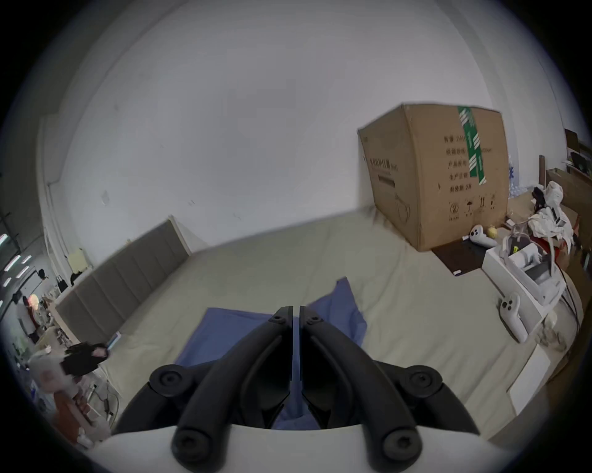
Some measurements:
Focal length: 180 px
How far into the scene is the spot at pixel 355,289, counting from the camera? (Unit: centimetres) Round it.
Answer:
48 cm
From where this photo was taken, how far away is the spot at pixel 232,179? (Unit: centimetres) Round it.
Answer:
109 cm
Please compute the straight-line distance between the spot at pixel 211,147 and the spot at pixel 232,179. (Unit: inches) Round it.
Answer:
11 in
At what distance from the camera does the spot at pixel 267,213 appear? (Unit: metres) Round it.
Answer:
1.17 m
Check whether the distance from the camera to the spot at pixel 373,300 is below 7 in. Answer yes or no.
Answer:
no
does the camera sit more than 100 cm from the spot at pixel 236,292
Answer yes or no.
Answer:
no
